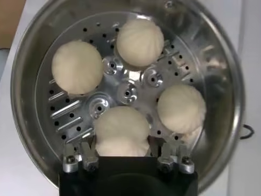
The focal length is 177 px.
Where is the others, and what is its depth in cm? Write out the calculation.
Location: (78, 67)
Edges: (67, 42), (87, 92)
Apparent size = sqrt((87 - 67)**2 + (92 - 42)**2) = 54 px
Real size ~ 7.2 cm
Depth = focal length * real size / apparent size = 177 * 7.2 / 54 = 23.6 cm
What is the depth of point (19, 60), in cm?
19.9
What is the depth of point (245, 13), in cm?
52.9
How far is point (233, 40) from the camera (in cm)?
51.5
